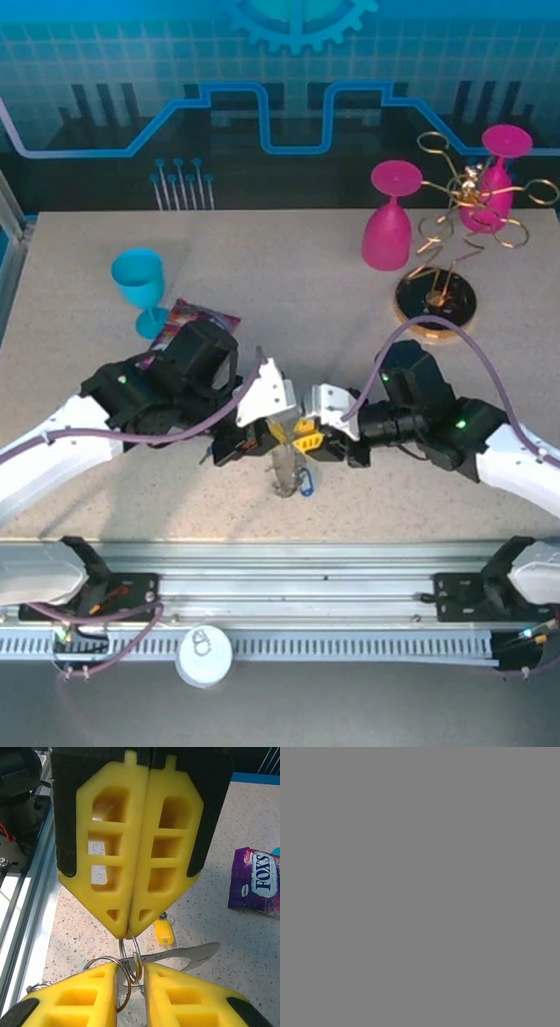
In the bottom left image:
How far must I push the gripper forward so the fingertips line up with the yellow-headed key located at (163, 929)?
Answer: About 0.181m.
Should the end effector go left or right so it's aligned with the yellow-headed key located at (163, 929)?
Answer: Right.
